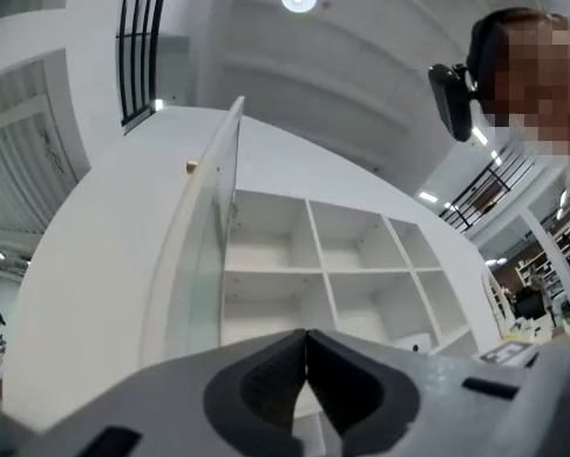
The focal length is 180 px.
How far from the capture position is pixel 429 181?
4435mm

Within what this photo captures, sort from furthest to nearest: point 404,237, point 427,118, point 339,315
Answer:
1. point 427,118
2. point 404,237
3. point 339,315

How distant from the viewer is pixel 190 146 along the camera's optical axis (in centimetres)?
121.3

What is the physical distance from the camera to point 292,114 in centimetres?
414.9

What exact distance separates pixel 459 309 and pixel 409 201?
153.4 centimetres

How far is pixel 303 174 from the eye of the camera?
133.3 centimetres

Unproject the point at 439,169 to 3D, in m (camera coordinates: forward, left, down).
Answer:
(4.069, -4.580, -1.895)

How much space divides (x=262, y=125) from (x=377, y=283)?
77.77 inches

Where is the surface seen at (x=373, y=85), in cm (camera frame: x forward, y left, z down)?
(344.3, -207.1, -365.0)

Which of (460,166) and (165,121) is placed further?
(460,166)

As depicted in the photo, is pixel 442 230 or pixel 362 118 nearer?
pixel 442 230

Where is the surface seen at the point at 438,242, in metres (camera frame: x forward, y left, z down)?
(1.314, -1.449, 0.113)

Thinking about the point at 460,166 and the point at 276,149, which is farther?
the point at 460,166

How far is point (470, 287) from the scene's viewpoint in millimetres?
1023

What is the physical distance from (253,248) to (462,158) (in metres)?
6.460

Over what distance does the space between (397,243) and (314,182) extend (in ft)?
2.589

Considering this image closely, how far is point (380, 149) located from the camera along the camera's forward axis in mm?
4814

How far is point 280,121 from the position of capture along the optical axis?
4.269 m

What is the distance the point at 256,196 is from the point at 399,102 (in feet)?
17.743

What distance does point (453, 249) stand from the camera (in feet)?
4.399

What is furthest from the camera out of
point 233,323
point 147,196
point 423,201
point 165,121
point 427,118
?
point 423,201

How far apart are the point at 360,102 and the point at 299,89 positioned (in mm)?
1600

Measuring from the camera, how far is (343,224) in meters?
0.834
